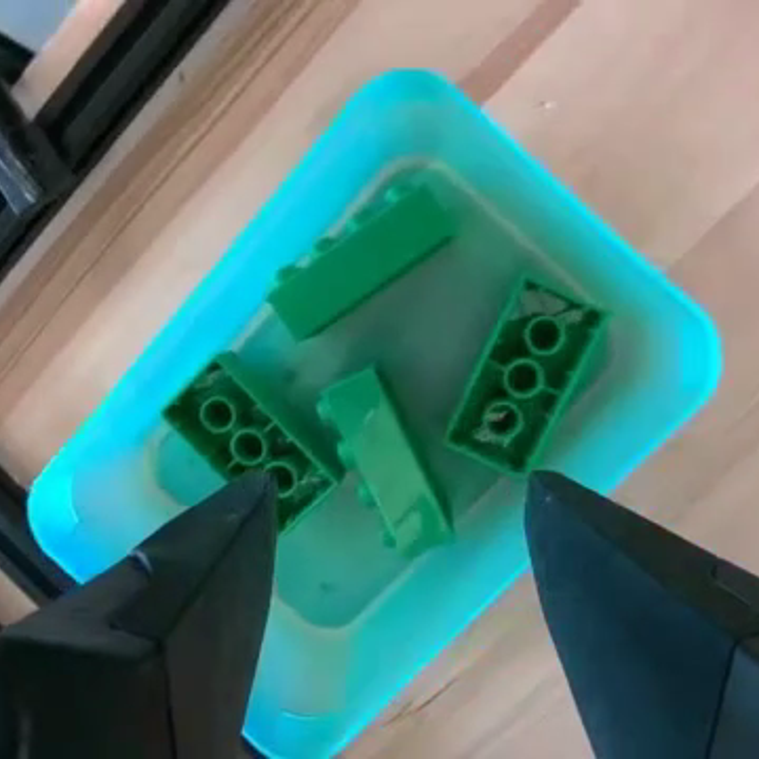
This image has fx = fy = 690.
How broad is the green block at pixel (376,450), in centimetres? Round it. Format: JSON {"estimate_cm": 2}
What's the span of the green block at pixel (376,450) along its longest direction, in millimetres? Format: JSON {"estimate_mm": 67}
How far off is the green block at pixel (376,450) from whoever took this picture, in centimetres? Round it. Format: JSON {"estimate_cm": 24}
